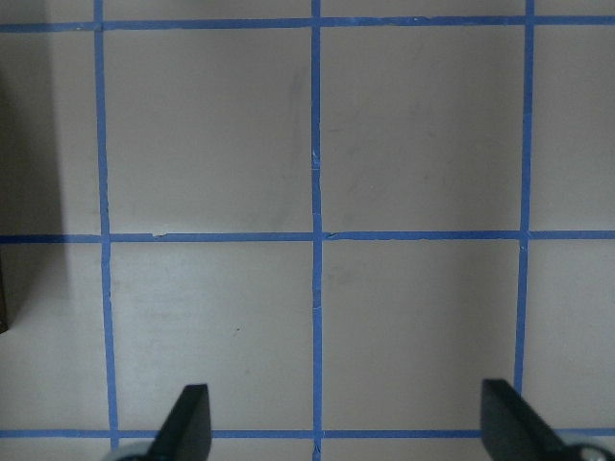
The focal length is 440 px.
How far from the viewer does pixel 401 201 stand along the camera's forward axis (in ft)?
1.679

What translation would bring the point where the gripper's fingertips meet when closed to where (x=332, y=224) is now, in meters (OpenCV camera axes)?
(0.012, -0.064, 0.355)

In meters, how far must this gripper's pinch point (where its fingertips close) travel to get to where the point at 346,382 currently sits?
0.392

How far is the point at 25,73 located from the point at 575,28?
622mm

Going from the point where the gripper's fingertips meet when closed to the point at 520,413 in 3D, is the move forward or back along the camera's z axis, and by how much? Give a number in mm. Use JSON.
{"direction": "back", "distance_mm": 39}

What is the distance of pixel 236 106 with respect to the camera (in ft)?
1.654

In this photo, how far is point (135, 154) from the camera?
1.672 ft

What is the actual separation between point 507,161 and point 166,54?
0.406 metres

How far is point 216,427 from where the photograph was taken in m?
0.536

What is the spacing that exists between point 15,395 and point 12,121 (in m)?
0.327

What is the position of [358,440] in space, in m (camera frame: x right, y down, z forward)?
(0.055, 0.257, 0.536)

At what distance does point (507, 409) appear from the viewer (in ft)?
0.412

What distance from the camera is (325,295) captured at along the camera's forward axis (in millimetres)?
522

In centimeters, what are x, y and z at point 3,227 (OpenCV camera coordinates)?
(-36.3, 0.0, 51.7)

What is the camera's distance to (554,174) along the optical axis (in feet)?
1.665

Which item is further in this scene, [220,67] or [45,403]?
[45,403]

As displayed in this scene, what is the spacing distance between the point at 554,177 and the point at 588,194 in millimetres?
44

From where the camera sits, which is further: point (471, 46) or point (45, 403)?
point (45, 403)

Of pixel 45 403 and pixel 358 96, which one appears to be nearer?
pixel 358 96

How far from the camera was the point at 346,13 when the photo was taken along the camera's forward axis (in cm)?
49.4

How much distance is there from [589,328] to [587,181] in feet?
0.572

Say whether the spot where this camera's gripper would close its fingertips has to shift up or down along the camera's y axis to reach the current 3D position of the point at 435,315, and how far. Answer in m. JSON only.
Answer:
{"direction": "down", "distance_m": 0.044}

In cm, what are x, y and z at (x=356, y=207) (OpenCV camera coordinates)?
(5.0, -2.3, 51.3)

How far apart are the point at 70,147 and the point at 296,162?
0.260m

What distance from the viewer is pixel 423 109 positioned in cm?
50.3
